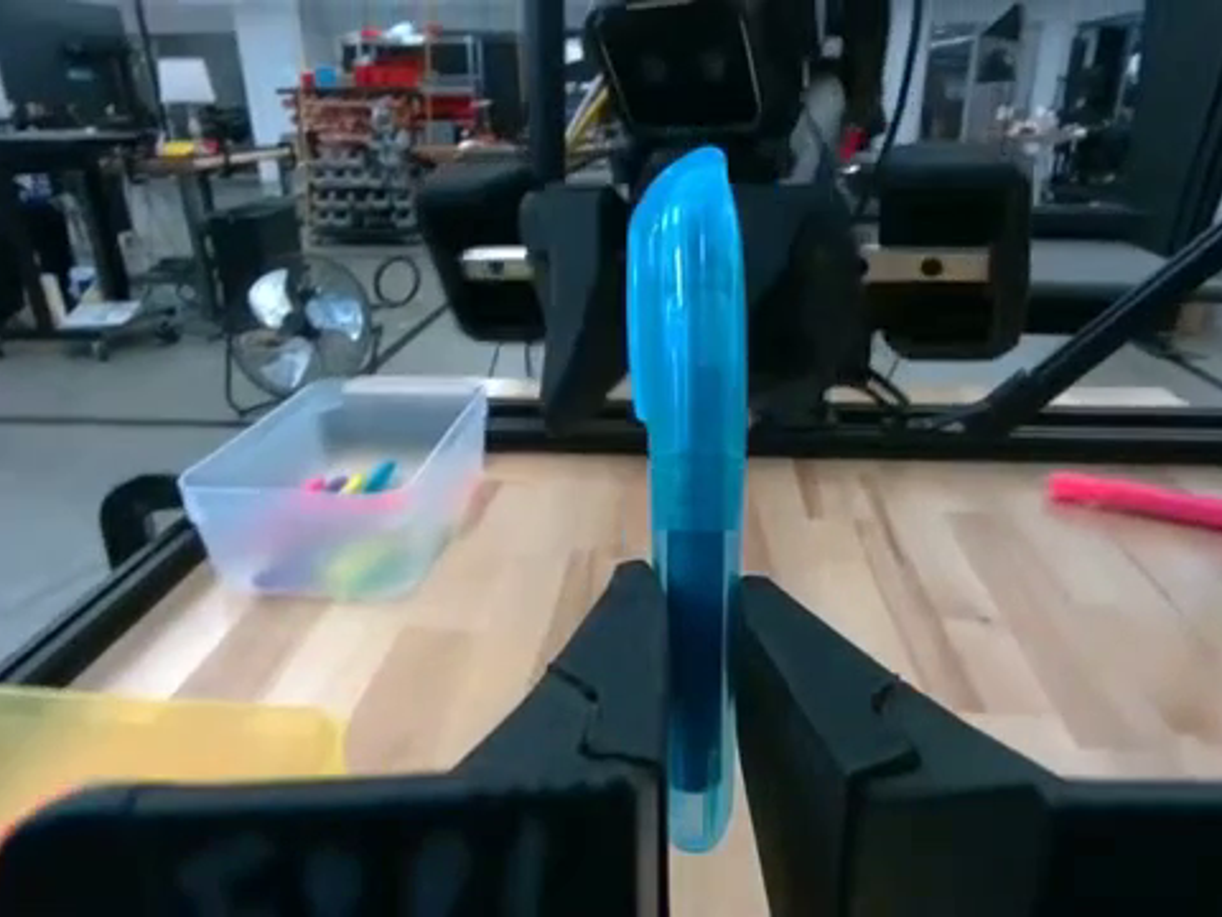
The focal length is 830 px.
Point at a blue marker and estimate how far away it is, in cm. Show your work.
Location: (686, 255)
Edges: (682, 159), (704, 849)
Size in pixels = sqrt((704 - 682)**2 + (849 - 159)**2) = 690 px
True size ~ 8.6 cm
Distance = focal length * true size / size in pixels = 830 * 8.6 / 690 = 10.3 cm
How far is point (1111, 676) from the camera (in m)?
0.377
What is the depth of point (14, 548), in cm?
215.3
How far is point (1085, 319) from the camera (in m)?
0.858
